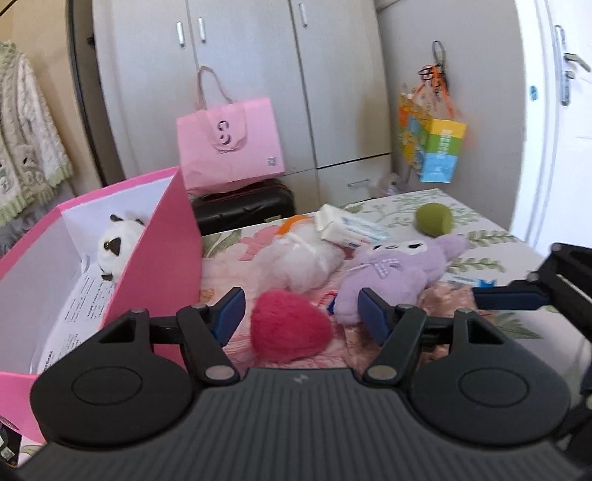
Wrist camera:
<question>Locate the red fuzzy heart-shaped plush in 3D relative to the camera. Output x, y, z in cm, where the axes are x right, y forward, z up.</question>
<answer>[-0.7, 18.0, -6.9]</answer>
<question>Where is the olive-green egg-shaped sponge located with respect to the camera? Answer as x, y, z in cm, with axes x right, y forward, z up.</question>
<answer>[15.2, 28.9, 1.2]</answer>
